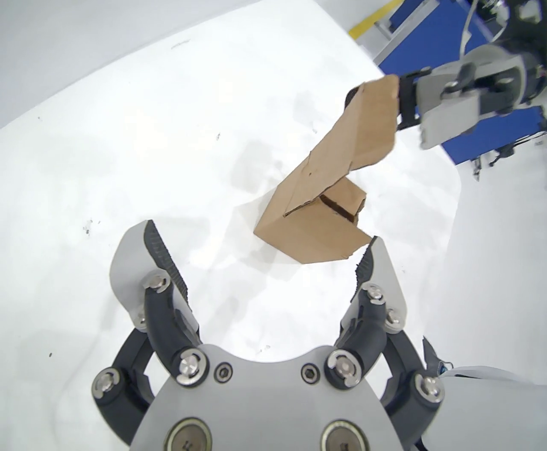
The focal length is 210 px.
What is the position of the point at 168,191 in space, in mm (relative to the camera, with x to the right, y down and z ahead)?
(-108, -44, 222)

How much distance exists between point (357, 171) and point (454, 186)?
1.051ft

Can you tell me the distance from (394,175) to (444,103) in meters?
0.275

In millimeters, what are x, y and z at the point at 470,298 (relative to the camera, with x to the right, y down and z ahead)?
(1707, 565, 1590)

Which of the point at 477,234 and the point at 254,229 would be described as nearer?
the point at 254,229

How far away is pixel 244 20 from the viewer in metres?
0.316

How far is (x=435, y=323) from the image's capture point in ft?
4.426

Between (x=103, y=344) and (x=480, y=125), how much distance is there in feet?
4.311

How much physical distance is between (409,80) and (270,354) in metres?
0.309

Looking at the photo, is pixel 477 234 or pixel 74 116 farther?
pixel 477 234

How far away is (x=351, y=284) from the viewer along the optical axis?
0.293m

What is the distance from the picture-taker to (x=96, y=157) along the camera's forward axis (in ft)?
0.662

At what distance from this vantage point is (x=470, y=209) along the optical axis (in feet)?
6.188

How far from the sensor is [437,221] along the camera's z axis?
1.355 ft

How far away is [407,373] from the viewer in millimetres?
67

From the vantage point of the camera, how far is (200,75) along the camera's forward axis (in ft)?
0.874
